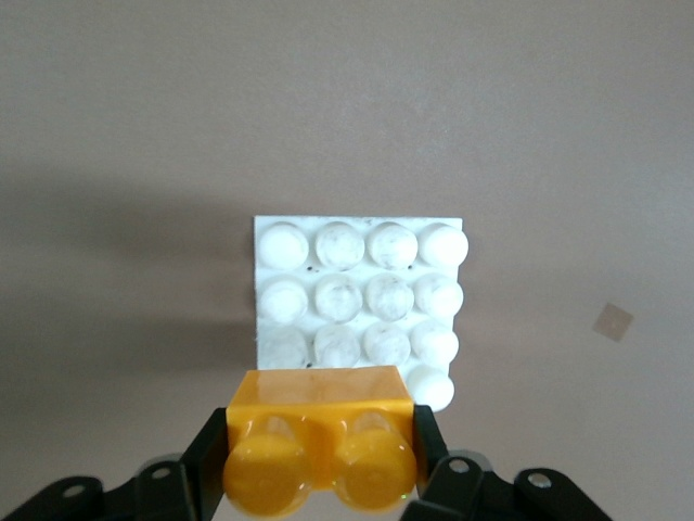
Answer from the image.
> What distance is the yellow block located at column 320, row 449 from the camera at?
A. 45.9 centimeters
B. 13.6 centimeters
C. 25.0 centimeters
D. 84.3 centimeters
B
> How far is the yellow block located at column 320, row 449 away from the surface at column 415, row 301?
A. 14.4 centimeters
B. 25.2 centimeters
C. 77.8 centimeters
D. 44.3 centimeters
A
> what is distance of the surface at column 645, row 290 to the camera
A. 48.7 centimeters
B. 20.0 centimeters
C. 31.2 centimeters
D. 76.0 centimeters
C
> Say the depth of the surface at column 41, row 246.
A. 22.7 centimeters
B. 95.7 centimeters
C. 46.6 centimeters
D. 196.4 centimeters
A
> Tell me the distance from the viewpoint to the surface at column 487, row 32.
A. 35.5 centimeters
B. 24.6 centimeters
B
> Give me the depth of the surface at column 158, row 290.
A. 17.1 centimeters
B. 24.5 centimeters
B
